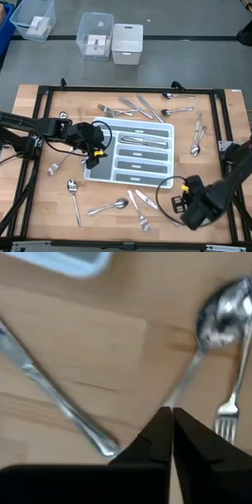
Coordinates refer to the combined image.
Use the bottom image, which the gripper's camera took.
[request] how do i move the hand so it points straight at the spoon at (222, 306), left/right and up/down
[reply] right 4.8 centimeters, up 4.5 centimeters
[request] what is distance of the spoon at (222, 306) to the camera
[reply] roughly 18.7 centimeters
